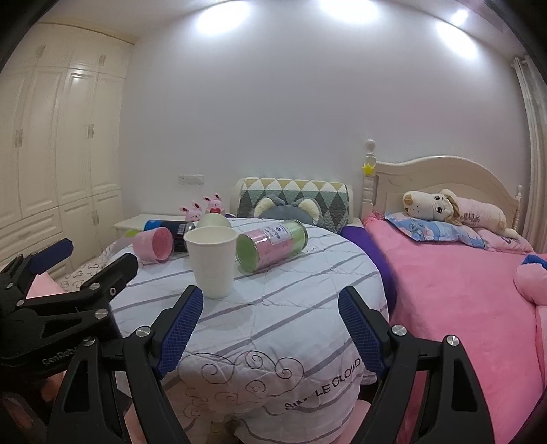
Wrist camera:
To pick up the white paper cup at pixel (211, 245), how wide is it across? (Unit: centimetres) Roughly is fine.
6 centimetres, roughly.
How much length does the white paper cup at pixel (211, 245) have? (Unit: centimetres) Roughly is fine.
10 centimetres, roughly.
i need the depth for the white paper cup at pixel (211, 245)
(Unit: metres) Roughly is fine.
Its depth is about 0.24 metres.
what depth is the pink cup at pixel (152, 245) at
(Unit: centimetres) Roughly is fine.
34 centimetres or so.
